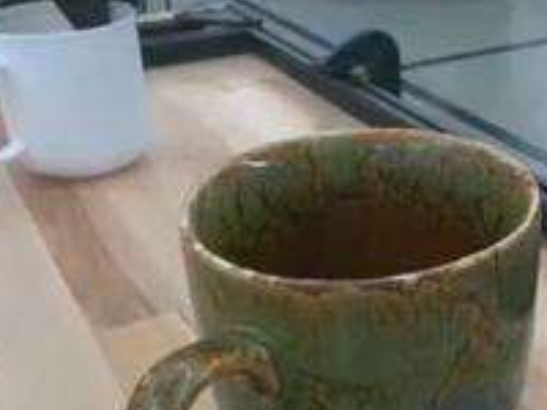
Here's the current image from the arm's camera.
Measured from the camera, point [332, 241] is 29.7 centimeters away.
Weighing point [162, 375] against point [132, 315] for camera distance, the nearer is point [162, 375].
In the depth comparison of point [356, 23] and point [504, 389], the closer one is point [504, 389].
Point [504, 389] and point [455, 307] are 4.0 centimeters apart.
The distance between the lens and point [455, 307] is 21.3 centimeters.
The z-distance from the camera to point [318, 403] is 22.7 centimeters.
